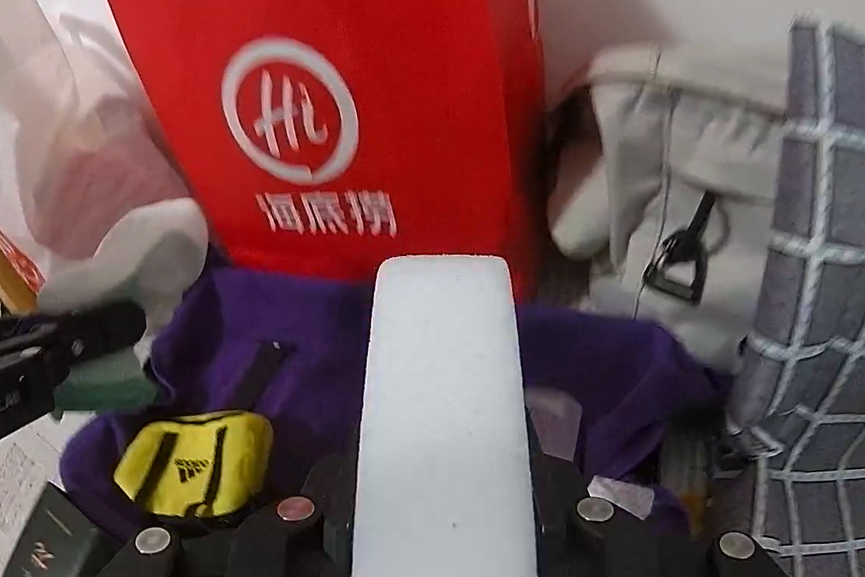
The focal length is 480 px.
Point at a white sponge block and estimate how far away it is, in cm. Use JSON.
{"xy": [442, 575], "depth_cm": 6.7}
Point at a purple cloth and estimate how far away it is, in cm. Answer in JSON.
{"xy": [630, 373], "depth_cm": 23.6}
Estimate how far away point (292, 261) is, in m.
0.316
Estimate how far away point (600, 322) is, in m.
0.256
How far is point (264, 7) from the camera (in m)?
0.183
